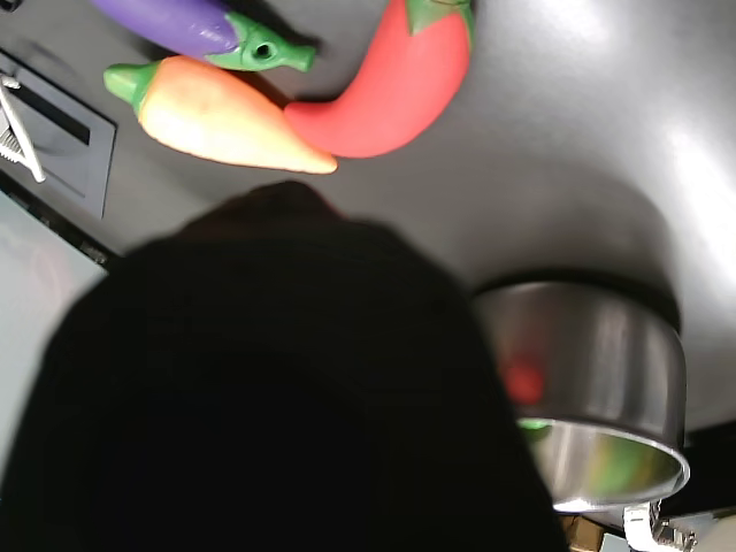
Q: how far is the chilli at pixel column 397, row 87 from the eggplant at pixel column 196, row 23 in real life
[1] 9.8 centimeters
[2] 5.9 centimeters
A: 1
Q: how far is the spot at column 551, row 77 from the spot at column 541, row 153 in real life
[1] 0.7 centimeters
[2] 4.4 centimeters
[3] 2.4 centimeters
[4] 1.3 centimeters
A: 2
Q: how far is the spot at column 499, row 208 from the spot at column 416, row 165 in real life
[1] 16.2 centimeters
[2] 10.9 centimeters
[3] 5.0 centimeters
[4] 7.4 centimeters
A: 3
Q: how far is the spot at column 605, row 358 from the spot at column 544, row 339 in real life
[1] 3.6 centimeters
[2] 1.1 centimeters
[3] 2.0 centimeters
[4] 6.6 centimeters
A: 1
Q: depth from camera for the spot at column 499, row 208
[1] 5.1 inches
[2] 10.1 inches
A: 2
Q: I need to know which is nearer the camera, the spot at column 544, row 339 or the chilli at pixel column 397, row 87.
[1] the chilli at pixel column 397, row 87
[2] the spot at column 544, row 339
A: 1
